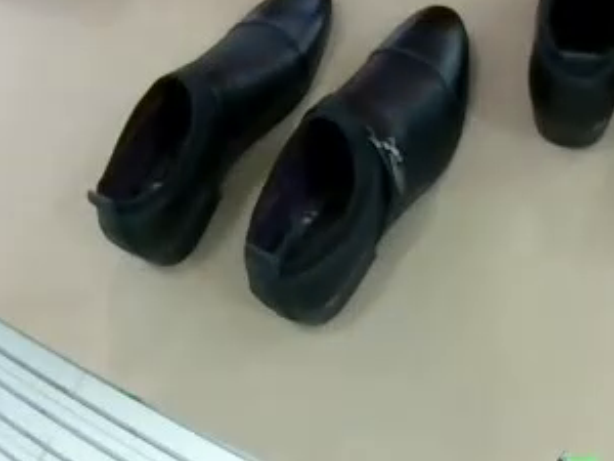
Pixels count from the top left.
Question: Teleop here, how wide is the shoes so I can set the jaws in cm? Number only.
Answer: 9.5

